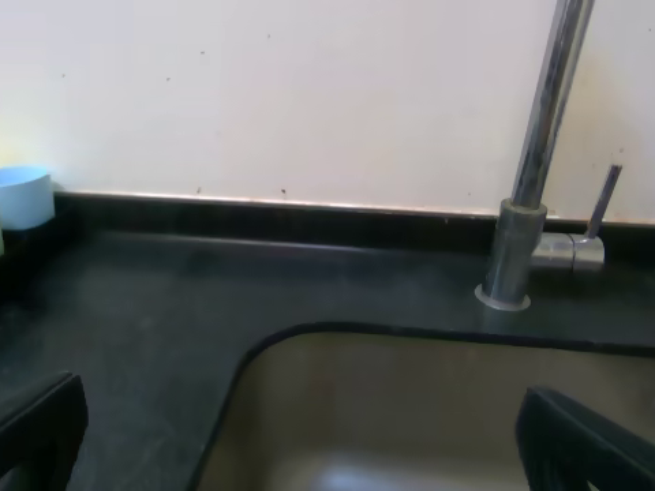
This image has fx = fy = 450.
checking depth order, the spot at pixel (217, 311) or the spot at pixel (109, 139) nearer the camera? Answer in JSON. Answer: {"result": "spot at pixel (217, 311)"}
How far does the camera sit from the spot at pixel (77, 82), in inches? Answer in JSON. Answer: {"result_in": 18.3}
Please estimate how far the spot at pixel (217, 311) lies from the spot at pixel (508, 23). Measure in inches. Answer in JSON. Answer: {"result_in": 14.5}
